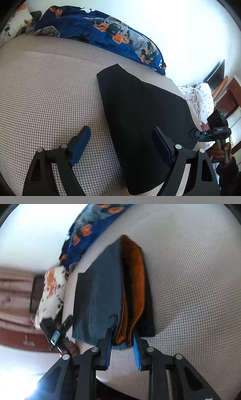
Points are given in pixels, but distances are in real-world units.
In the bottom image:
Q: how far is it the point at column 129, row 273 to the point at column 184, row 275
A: 9.4 centimeters.
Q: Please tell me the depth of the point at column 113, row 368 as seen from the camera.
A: 16.2 centimeters.
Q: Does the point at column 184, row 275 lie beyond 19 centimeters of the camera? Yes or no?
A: No.
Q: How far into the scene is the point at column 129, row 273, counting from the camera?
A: 16.4 centimeters.
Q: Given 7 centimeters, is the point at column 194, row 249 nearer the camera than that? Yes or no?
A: No.
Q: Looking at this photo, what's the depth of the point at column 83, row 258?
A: 49.2 centimeters.
